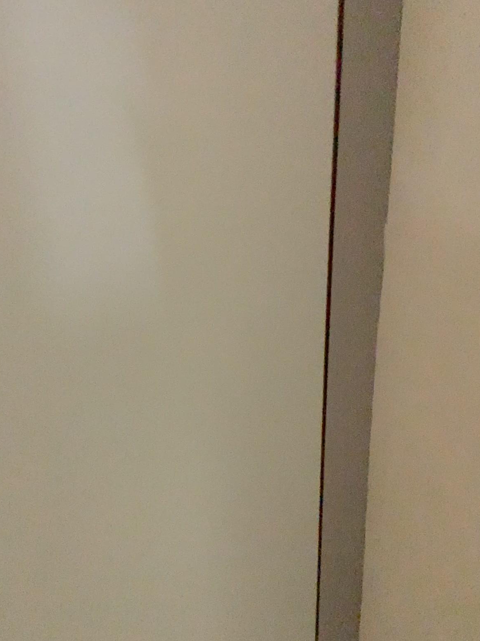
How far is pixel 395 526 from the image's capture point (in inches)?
23.2

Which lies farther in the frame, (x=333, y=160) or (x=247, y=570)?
(x=247, y=570)

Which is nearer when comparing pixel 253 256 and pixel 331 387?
pixel 253 256

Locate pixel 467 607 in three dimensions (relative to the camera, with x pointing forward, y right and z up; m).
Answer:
(0.46, 0.16, -0.20)

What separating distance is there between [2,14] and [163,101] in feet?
0.38

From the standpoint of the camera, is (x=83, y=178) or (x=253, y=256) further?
(x=253, y=256)

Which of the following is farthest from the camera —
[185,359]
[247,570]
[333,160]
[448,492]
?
[247,570]

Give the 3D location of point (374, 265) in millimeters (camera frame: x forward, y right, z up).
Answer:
(571, 116, 47)

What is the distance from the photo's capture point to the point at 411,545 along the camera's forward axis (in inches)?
22.0

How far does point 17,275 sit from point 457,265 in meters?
0.32

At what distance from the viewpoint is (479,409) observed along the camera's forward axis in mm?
425

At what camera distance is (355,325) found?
23.1 inches

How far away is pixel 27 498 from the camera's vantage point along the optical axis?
0.58 metres

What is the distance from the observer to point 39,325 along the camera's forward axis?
52 cm

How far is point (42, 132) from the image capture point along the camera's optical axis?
468 mm

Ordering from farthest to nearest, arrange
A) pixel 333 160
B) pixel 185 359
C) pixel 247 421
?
pixel 247 421
pixel 185 359
pixel 333 160

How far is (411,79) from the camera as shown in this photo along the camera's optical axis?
19.3 inches

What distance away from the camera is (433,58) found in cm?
45

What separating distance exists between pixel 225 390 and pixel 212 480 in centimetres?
10

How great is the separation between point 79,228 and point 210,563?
0.36 meters

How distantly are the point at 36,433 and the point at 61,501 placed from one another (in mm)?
75

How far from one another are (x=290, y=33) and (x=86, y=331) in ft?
0.90

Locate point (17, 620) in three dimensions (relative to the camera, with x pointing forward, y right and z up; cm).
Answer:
(63, -21, -29)
